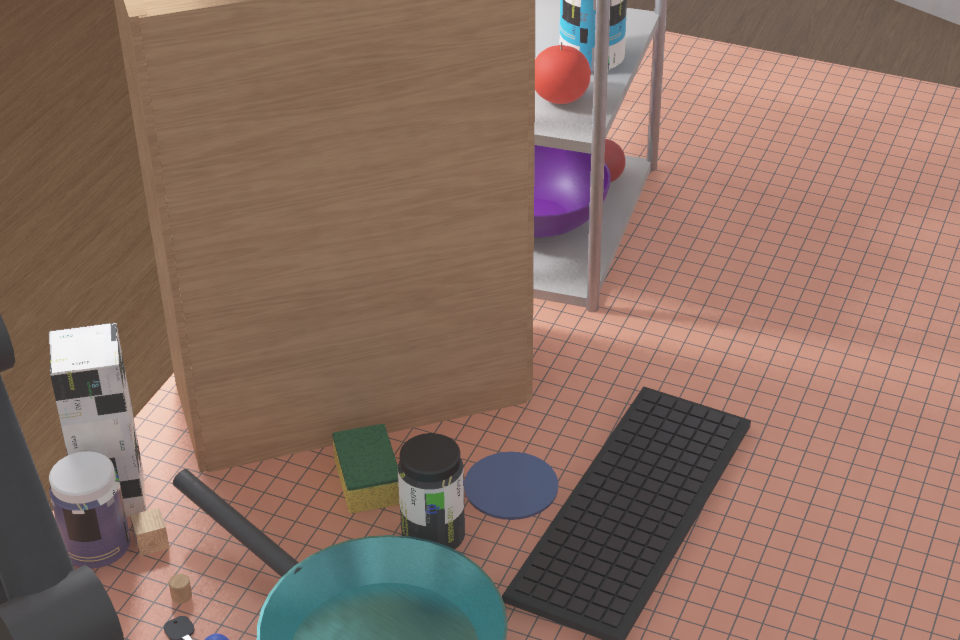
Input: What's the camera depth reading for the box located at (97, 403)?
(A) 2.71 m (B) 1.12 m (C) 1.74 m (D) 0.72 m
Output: (C)
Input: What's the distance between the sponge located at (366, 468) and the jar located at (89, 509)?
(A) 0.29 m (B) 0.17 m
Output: (A)
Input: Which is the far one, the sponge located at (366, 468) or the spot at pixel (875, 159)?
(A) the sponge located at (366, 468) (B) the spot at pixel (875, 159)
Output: (B)
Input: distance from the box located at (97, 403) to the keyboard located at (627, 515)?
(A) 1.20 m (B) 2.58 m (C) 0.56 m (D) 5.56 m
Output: (C)
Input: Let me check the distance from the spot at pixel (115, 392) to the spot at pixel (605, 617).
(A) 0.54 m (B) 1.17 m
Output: (A)
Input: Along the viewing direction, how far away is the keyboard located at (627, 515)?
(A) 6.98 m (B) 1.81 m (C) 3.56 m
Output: (B)
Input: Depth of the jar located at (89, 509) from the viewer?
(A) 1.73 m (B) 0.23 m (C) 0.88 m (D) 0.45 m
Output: (A)
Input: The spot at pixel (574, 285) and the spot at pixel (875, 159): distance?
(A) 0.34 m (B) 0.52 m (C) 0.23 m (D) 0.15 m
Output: (B)
